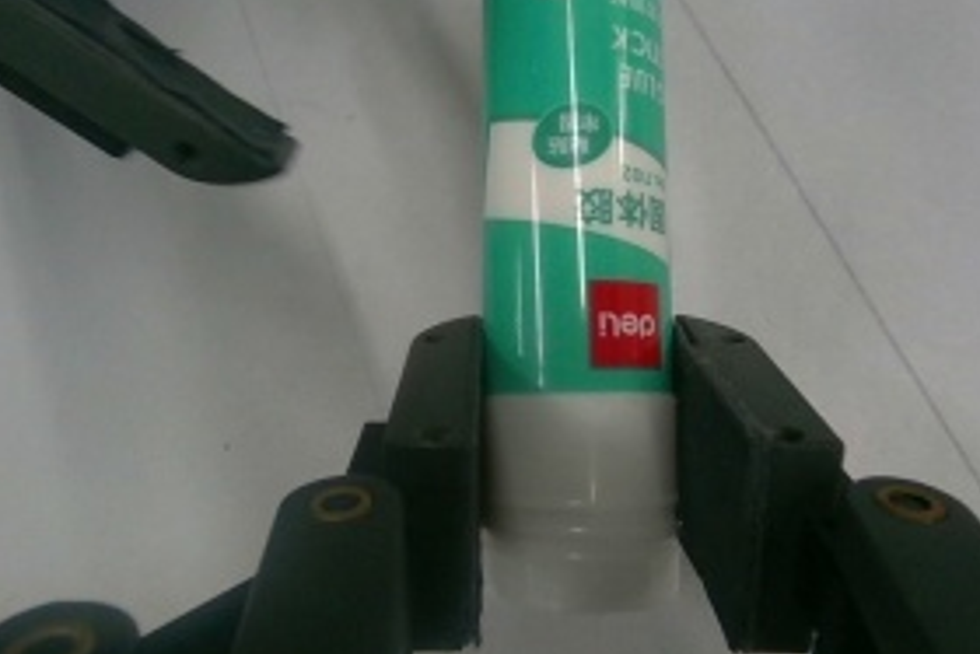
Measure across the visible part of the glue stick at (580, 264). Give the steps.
Real size ~ 1.9 cm
Edges: (487, 266), (666, 264)
Apparent size = sqrt((666 - 487)**2 + (266 - 264)**2) = 179 px
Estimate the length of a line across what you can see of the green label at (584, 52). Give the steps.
Real size ~ 1.8 cm
Edges: (489, 56), (660, 50)
Apparent size = sqrt((660 - 489)**2 + (56 - 50)**2) = 171 px
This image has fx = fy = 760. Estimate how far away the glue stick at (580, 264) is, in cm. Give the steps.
Depth = focal length * real size / apparent size = 760 * 1.9 / 179 = 8.1 cm
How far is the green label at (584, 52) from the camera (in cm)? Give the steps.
Depth = focal length * real size / apparent size = 760 * 1.8 / 171 = 8.0 cm
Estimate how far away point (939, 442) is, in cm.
12.5
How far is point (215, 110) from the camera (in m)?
0.098
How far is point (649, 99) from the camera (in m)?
0.079
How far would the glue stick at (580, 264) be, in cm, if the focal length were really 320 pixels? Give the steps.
Depth = focal length * real size / apparent size = 320 * 1.9 / 179 = 3.4 cm
